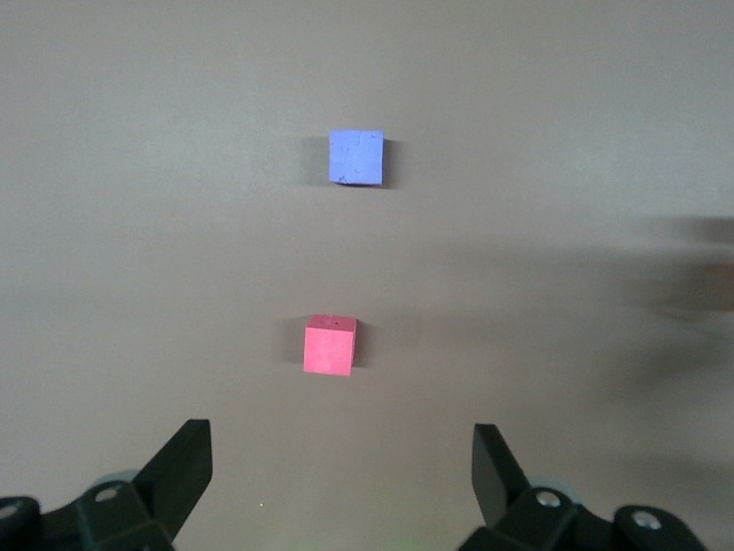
pixel (306, 377) observed depth:
62.3 centimeters
dist pixel (26, 181) to pixel (594, 212):
74.6 centimeters
range to pixel (536, 123):
55.4 centimeters
distance camera to pixel (299, 215):
58.2 centimeters
pixel (594, 212) range from camera:
57.3 centimeters
